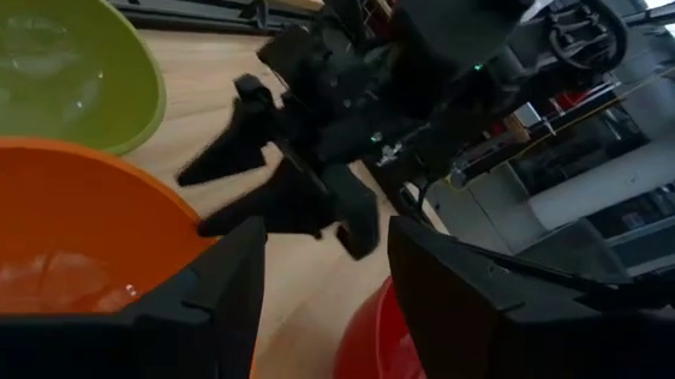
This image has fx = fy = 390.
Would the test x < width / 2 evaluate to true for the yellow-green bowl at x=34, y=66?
yes
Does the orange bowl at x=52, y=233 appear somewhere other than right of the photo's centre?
yes
